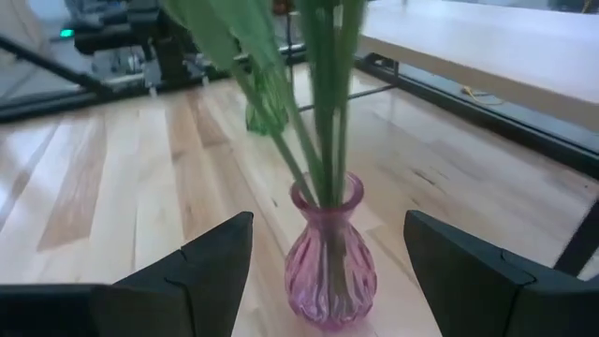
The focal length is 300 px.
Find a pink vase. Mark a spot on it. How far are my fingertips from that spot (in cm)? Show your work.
Where the fingertips would meet: at (330, 221), depth ≈ 10.9 cm
Pink vase: at (329, 266), depth ≈ 16.6 cm
Ahead = object depth − fingertip depth = 16.6 − 10.9 = 5.7 cm
Right of the fingertips ≈ 0.5 cm
Down from the fingertips ≈ 3.4 cm
Total distance = √(ahead² + right² + down²) = √(5.7² + 0.5² + 3.4²) = 6.7 cm
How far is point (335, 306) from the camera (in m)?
0.173
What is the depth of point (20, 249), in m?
0.291
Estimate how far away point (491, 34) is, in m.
0.246
